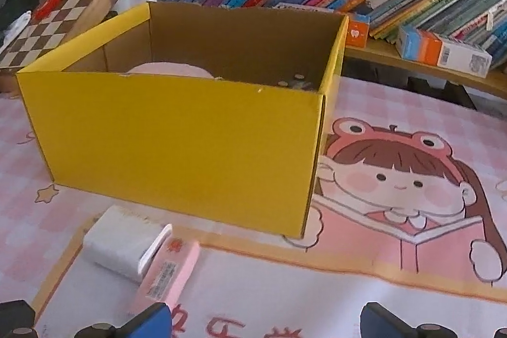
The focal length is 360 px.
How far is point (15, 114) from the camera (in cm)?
40.6
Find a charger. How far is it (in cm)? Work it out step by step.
Pixel: (123, 245)
Opposite edges: (111, 271), (137, 214)
Size in the image = √((137 - 111)² + (271 - 214)²) = 63 px
Actual size ≈ 4.3 cm
Distance = focal length · actual size / size in the image = 360 · 4.3 / 63 = 24.6 cm
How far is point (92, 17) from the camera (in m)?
0.465
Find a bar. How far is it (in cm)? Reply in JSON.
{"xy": [167, 275], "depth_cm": 22.2}
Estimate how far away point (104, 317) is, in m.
0.218
